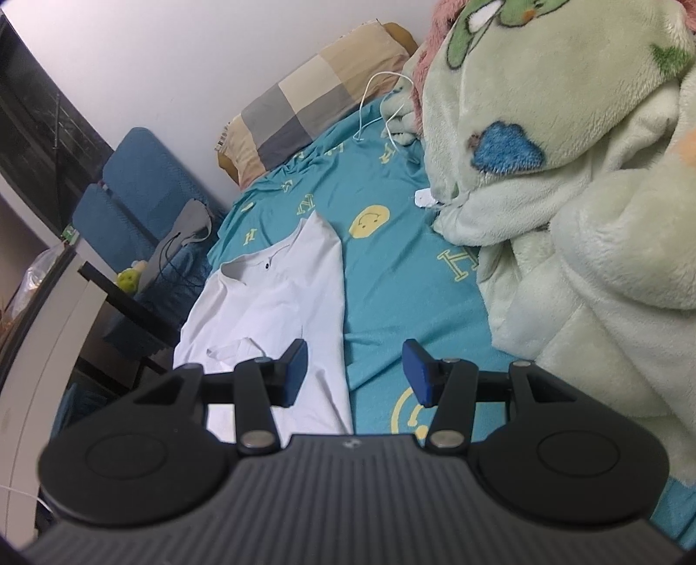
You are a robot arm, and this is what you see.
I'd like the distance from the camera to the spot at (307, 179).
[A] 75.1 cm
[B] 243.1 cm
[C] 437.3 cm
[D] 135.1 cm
A
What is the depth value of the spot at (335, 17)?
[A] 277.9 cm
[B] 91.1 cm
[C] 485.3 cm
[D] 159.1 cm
B
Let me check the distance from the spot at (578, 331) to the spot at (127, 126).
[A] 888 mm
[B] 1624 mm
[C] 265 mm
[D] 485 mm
B
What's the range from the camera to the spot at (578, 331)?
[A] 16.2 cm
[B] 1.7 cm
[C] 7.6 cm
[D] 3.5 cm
A
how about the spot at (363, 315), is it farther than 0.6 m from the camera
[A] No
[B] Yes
A
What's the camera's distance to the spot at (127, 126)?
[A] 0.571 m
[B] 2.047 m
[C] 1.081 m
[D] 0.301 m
C
